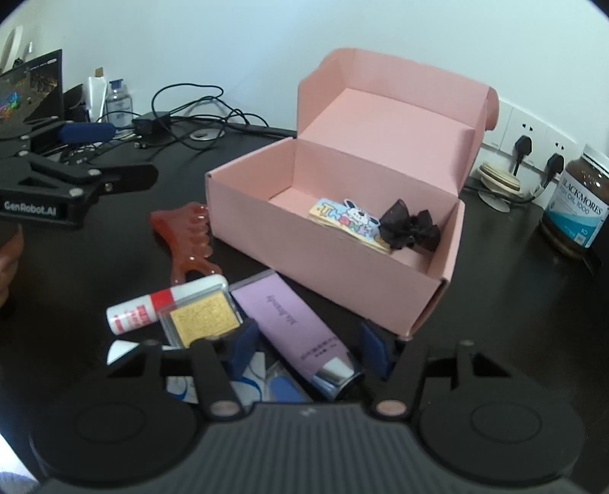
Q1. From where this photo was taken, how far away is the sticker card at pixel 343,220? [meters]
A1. 0.247 m

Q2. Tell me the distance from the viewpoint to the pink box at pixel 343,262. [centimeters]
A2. 16.6 cm

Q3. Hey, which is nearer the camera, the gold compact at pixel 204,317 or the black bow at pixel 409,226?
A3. The gold compact

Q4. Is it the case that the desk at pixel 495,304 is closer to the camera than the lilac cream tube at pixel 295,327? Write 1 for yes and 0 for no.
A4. 0

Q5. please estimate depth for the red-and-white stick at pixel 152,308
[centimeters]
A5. 15.1 cm

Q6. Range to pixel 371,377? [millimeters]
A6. 153 mm

